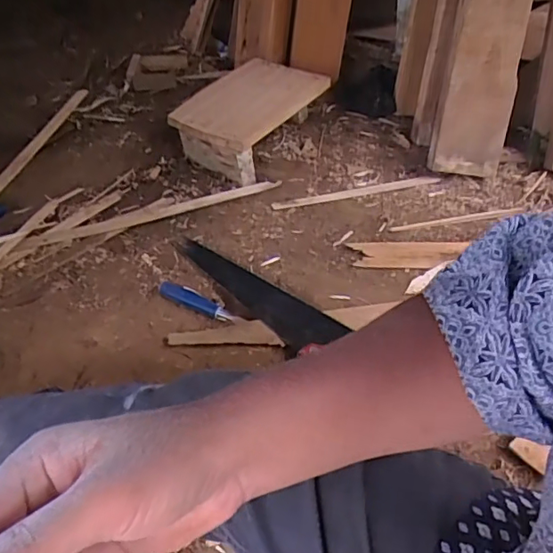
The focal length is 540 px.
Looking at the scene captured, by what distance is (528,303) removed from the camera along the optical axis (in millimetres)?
310

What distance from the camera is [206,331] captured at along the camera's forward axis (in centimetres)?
84.3

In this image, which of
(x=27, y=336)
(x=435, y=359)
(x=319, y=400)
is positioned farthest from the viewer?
(x=27, y=336)

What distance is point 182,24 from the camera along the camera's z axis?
6.179 ft

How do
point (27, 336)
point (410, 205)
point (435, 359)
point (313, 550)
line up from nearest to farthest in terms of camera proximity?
point (435, 359)
point (313, 550)
point (27, 336)
point (410, 205)

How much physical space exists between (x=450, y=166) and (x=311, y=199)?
309mm

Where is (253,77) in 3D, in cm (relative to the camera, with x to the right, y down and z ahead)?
(-5.4, -45.8, 125.7)

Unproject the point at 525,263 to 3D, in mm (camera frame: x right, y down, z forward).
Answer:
(162, -9, 357)

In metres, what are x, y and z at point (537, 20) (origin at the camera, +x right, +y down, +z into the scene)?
(0.750, -0.735, 1.592)

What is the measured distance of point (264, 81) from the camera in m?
1.232

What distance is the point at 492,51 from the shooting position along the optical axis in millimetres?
1111

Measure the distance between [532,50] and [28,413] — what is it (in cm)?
163.9

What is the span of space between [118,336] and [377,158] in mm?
677

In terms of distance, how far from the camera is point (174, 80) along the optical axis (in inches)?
61.00

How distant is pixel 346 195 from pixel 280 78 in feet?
1.113

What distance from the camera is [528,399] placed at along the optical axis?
321 millimetres

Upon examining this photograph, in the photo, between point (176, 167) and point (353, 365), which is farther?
point (176, 167)

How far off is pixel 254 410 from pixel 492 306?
0.528ft

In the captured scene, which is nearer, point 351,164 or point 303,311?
point 303,311

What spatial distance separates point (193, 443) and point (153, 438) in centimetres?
1.8

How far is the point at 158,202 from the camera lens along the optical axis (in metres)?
1.074

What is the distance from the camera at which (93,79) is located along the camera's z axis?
1.612 metres
